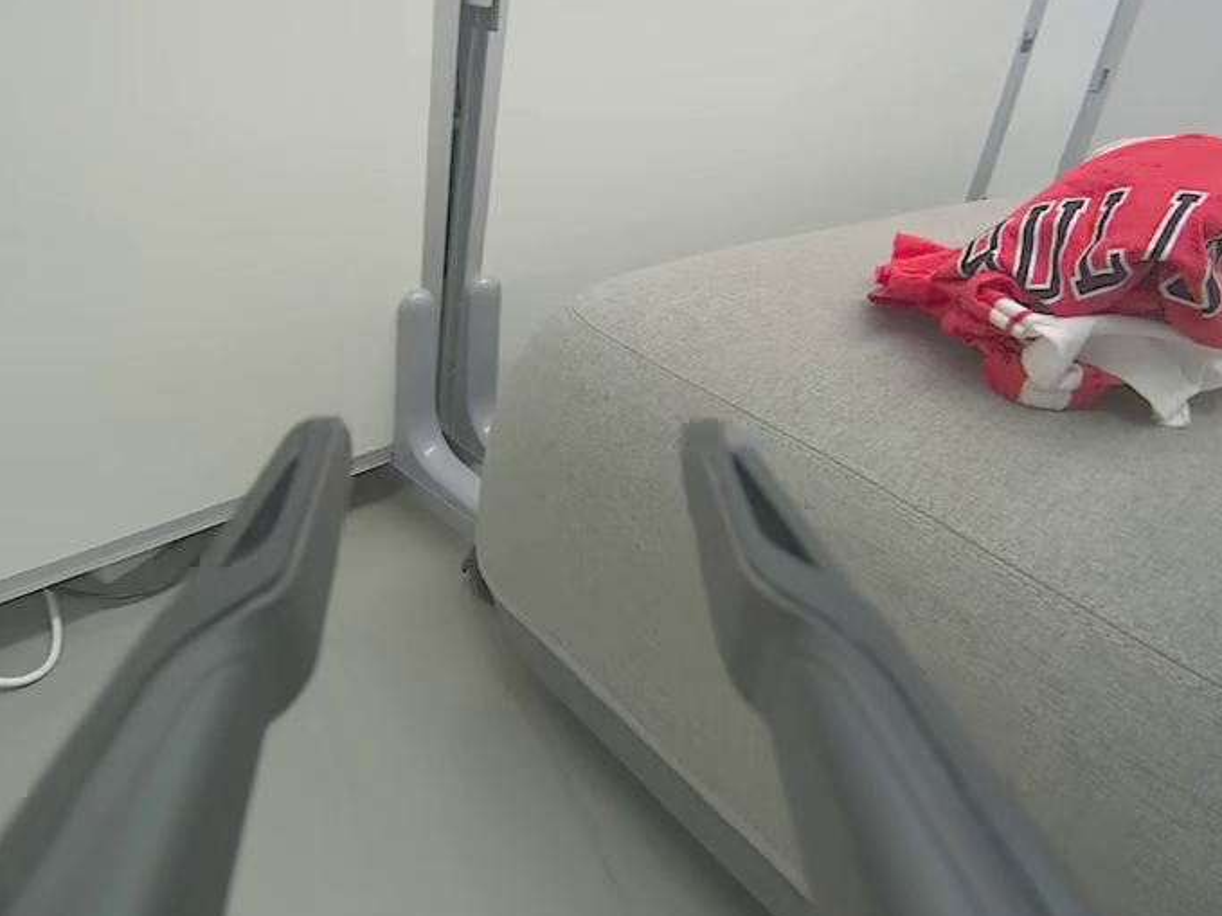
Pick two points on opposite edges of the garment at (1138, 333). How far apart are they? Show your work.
Physical span ~ 13.5 cm
Endpoints: (1071, 171), (1176, 423)
Span in pixels = sqrt((1176 - 1071)**2 + (423 - 171)**2) = 273 px
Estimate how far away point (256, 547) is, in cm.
8.3
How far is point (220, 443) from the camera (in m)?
0.749
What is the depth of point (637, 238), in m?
1.009
